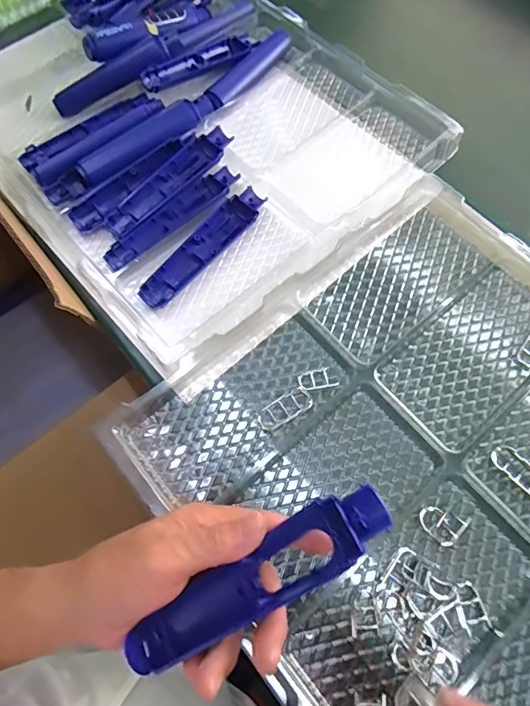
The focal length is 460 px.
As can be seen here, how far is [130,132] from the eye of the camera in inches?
20.10

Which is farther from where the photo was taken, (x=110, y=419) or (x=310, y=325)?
(x=310, y=325)

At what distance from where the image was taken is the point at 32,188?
0.512 metres

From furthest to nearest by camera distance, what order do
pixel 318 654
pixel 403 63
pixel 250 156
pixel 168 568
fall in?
pixel 403 63
pixel 250 156
pixel 318 654
pixel 168 568

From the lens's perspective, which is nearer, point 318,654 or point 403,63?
point 318,654

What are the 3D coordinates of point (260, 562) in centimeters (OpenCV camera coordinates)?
(-0.2, 12.8, 28.1)

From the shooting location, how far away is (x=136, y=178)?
1.633ft

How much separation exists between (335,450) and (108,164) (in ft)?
1.268

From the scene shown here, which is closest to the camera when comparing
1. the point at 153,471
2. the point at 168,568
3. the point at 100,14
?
the point at 168,568

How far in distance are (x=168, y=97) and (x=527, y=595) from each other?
0.613 metres

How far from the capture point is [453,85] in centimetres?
76.6

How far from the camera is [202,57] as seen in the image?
0.575m

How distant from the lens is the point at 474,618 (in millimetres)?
351

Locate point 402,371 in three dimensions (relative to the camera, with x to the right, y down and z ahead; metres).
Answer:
(0.129, 0.017, 0.431)

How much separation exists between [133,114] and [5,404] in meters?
0.536

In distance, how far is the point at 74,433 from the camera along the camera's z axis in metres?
0.557

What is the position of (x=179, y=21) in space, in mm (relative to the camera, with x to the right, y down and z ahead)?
(-108, -418, 570)

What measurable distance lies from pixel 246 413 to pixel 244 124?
356 millimetres

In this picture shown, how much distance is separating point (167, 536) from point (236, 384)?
18.0cm

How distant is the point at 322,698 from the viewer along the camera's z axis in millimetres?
336

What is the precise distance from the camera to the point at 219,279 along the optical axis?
473 mm

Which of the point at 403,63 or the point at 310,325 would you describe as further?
the point at 403,63

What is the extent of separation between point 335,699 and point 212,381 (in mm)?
263
